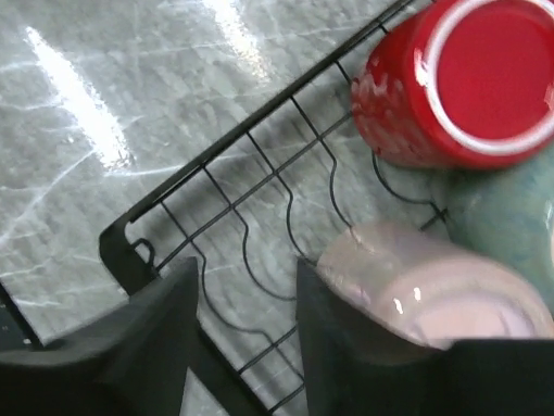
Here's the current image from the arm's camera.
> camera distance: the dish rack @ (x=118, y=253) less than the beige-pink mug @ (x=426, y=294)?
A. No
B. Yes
A
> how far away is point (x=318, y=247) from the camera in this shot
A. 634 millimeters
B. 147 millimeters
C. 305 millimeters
C
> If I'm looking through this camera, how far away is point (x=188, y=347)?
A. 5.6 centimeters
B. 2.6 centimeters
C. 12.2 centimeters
C
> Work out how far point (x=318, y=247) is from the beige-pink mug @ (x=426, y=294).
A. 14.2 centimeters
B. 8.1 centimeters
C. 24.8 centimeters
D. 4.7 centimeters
A
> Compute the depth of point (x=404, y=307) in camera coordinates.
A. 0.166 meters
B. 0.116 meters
A
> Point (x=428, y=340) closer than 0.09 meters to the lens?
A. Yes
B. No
B
